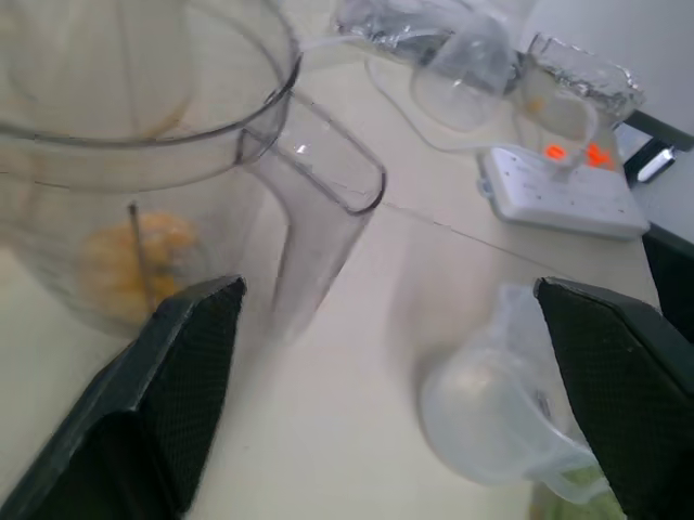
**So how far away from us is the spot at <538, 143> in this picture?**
0.531 m.

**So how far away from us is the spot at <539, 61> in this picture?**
0.541 m.

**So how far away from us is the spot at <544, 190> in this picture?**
0.450 m.

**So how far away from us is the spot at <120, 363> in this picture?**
0.061 m.

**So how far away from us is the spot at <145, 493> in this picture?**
0.060 m.

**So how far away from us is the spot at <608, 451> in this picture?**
0.073 m.

